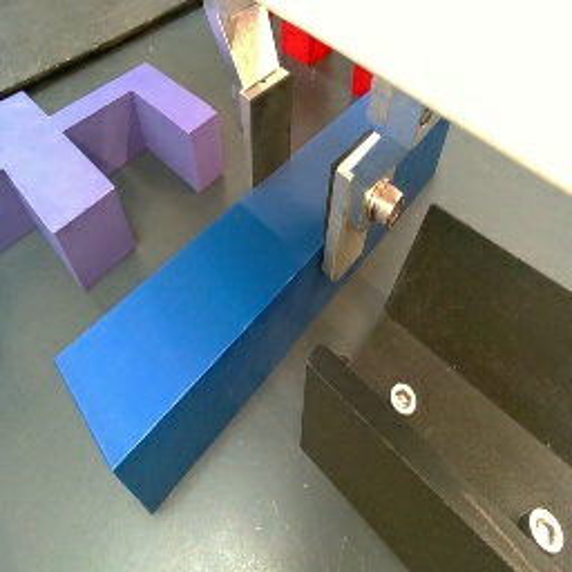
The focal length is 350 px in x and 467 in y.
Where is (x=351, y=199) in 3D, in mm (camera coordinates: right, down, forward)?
(25, -23, 121)

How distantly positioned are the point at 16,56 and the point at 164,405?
25.4 centimetres

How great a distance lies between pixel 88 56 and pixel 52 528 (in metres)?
0.27

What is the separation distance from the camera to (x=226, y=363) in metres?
0.13

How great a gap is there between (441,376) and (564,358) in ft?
0.13

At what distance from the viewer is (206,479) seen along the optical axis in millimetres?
127

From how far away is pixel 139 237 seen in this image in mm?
186

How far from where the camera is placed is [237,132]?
0.23 metres

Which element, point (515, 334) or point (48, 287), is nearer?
point (515, 334)

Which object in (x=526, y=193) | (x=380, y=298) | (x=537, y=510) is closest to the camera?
(x=537, y=510)

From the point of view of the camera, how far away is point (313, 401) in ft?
0.34

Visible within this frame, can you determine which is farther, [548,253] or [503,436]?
[548,253]

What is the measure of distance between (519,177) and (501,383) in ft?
0.41

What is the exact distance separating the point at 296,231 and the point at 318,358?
0.201 ft

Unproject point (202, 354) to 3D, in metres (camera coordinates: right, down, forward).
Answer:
(-0.027, 0.017, 0.121)

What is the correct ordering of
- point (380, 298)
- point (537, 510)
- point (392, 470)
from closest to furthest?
point (392, 470) < point (537, 510) < point (380, 298)

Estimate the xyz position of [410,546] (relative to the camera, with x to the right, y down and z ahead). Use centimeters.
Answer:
(3.9, 5.8, 10.3)

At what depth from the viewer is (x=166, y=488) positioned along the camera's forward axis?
125 mm

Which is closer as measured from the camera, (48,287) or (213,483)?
(213,483)

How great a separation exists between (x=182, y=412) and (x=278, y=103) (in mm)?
101

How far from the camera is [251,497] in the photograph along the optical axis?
0.12 meters

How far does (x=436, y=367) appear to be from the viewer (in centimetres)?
14.0

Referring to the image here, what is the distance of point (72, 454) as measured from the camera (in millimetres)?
132
